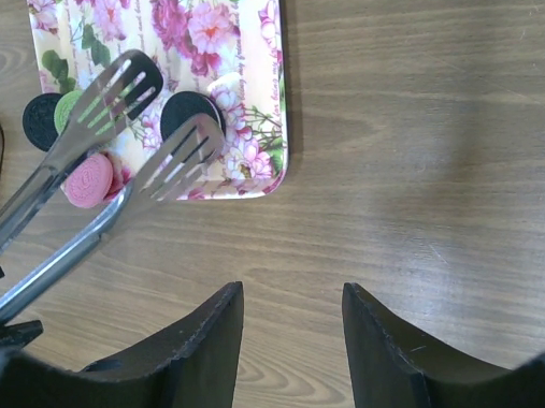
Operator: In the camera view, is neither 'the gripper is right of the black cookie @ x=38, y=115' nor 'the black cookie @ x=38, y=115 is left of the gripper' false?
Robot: yes
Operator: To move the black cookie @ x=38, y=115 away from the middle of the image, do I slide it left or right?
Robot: left
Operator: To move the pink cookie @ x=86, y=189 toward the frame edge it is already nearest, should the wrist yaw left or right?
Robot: right
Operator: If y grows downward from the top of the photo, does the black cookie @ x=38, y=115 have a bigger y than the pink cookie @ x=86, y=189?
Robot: no
